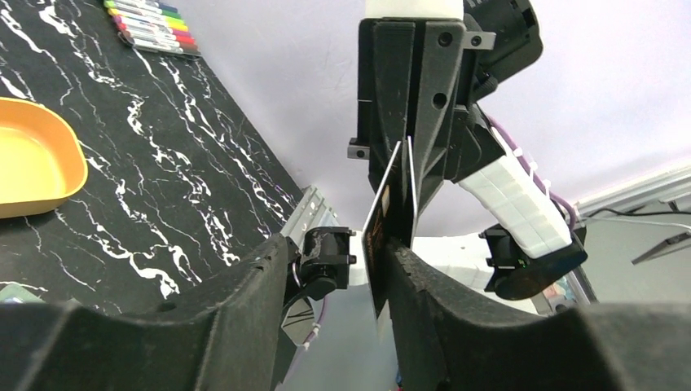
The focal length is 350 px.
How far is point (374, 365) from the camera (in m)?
0.695
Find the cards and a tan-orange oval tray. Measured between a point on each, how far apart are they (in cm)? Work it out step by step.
Cards: at (381, 220), depth: about 13.7 cm
Tan-orange oval tray: at (28, 155), depth: about 33.7 cm
Difference in the image plane: about 32.1 cm
Depth difference = 33.7 - 13.7 = 20.0 cm
Straight-line distance = sqrt(difference in the image plane^2 + depth difference^2) = sqrt(32.1^2 + 20.0^2) = 37.8 cm
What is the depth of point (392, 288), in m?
0.123
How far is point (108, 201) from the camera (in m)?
0.393
